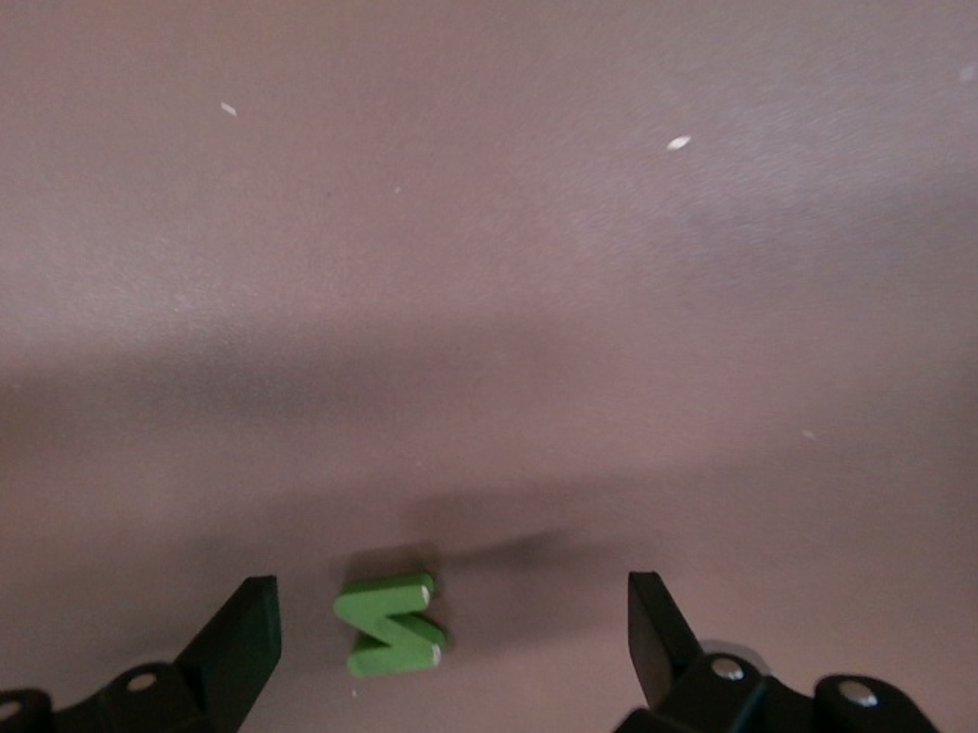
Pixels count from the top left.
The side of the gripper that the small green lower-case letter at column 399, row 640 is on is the left.
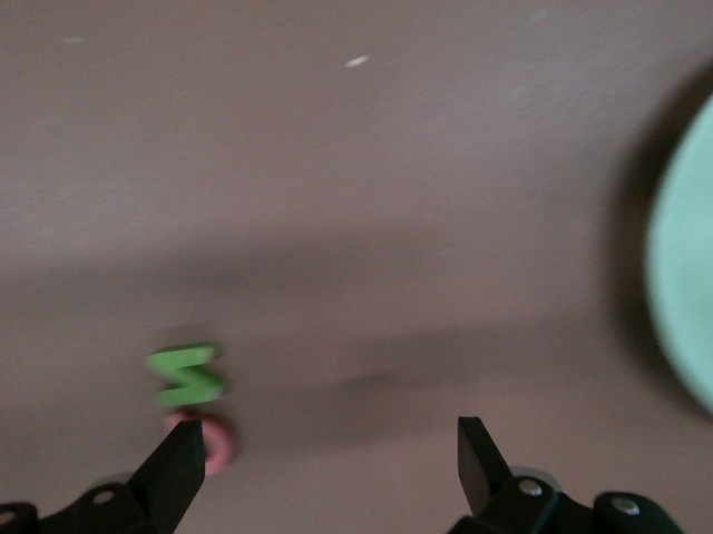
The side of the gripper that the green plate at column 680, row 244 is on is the right.
